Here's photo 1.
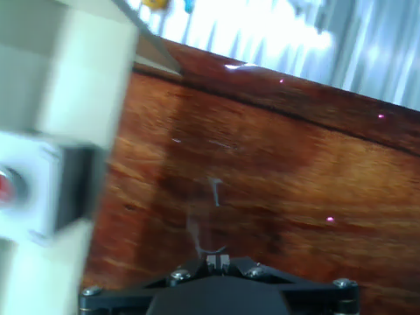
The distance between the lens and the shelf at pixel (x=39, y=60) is 363 millimetres.
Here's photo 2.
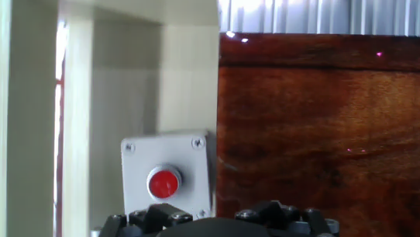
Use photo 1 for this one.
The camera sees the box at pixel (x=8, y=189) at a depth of 278 millimetres.
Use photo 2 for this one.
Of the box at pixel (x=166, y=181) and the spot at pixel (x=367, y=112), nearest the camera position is the box at pixel (x=166, y=181).
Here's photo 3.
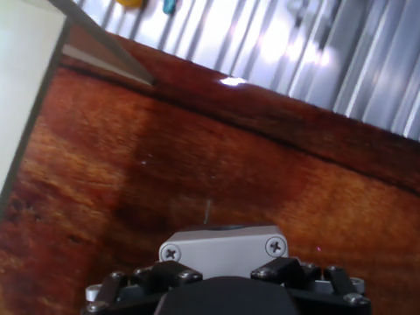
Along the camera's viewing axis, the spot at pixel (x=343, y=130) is 500 millimetres out.
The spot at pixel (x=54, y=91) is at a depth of 523 millimetres.
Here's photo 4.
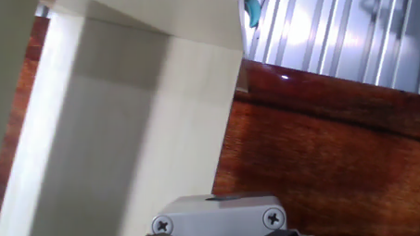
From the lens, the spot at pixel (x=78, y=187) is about 290 millimetres away.
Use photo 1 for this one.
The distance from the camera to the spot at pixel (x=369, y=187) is 598 millimetres.
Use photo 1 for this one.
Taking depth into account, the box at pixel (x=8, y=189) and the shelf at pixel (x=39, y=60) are 139 millimetres apart.
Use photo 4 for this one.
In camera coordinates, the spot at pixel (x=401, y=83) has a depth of 564 millimetres.
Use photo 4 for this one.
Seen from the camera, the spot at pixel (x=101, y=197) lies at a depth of 286 millimetres.
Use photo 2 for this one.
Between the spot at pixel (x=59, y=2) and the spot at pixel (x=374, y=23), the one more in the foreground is the spot at pixel (x=59, y=2).
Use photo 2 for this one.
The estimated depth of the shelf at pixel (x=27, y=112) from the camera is 294 millimetres.
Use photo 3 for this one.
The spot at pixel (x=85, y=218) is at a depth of 519 millimetres.
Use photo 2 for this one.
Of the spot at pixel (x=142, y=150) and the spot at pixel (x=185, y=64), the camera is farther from the spot at pixel (x=185, y=64).
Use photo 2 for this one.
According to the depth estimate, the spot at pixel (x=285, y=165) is 628 millimetres from the camera.
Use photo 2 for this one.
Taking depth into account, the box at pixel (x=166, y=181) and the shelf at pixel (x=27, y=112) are 129 millimetres apart.
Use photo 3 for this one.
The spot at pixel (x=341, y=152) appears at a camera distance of 500 millimetres.
